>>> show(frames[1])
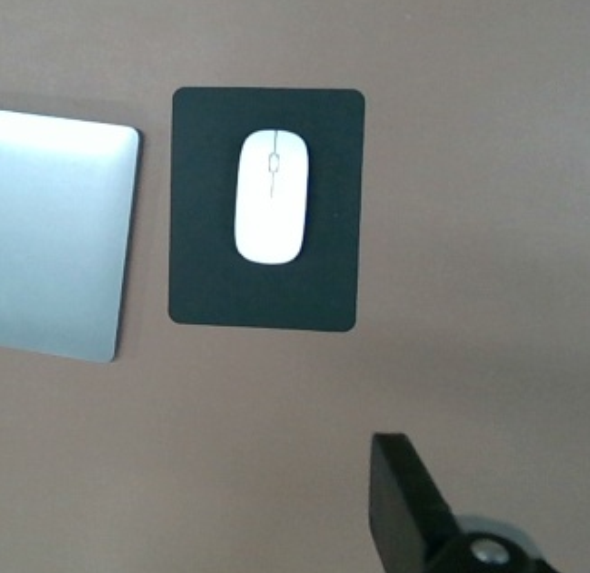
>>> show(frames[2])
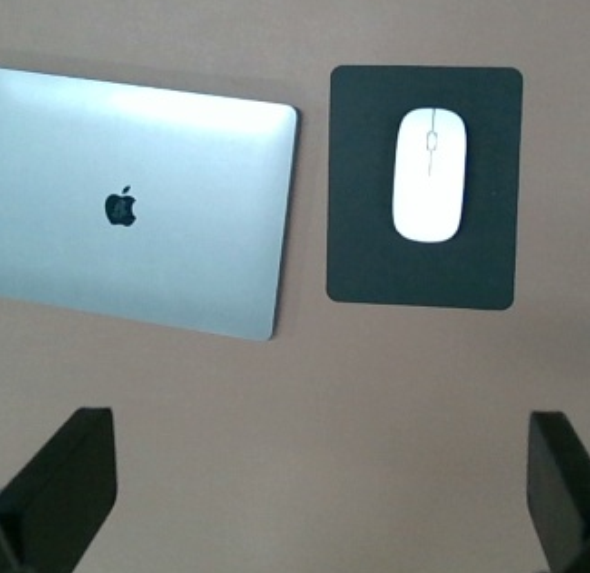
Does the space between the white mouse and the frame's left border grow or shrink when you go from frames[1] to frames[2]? grow
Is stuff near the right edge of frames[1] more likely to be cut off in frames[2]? yes
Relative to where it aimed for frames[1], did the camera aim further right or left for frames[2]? left
